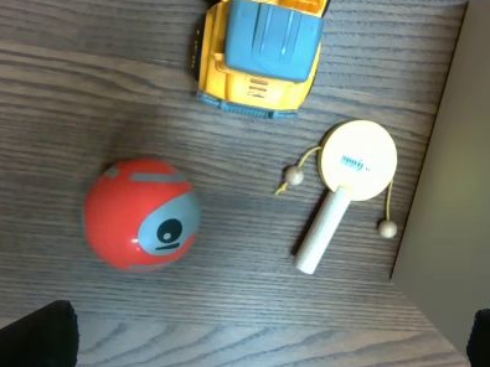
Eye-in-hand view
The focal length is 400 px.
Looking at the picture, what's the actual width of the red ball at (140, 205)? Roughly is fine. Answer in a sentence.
In reality, the red ball at (140, 205) is 2 in wide.
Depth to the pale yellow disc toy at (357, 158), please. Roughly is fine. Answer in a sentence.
The pale yellow disc toy at (357, 158) appears at a camera distance of 10 in.
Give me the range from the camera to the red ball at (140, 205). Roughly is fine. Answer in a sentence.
Relative to the camera, the red ball at (140, 205) sits at a depth of 7 in.
